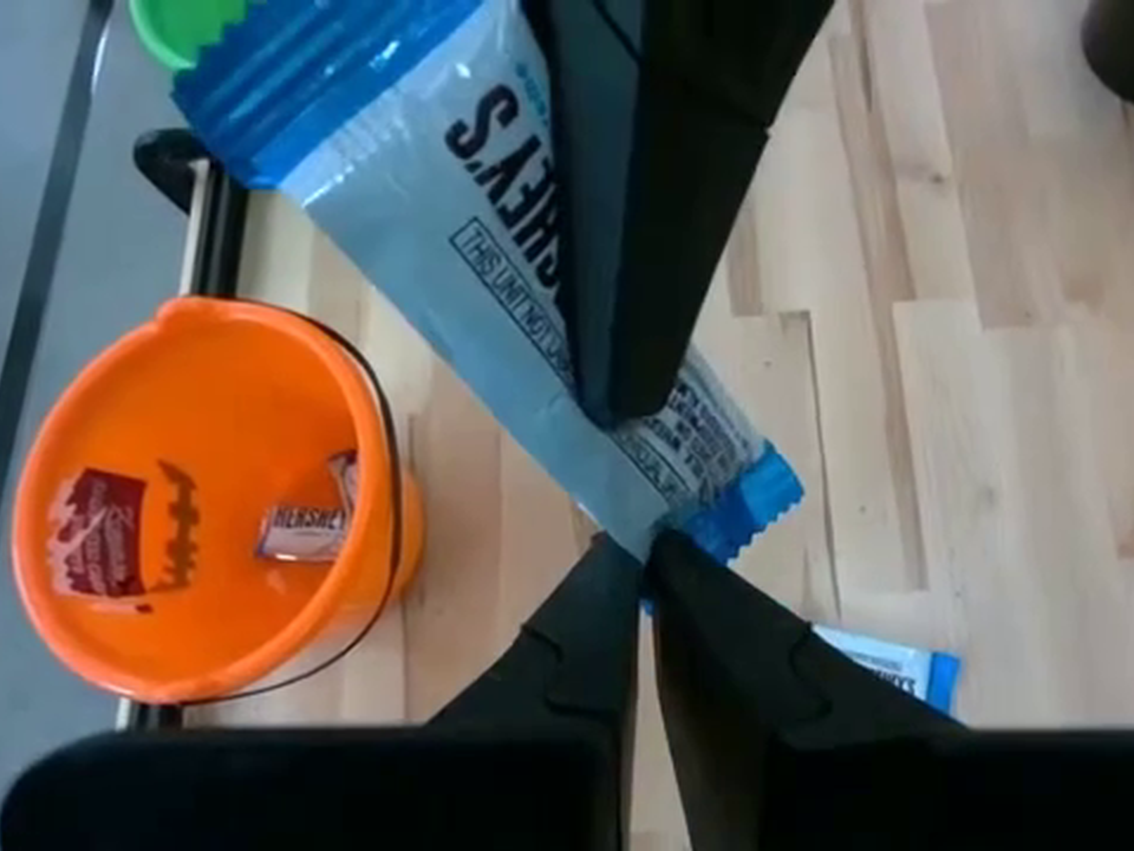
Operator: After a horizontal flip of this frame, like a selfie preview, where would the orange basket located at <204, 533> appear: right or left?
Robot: Right.
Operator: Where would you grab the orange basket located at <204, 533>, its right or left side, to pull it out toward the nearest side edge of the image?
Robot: Left.
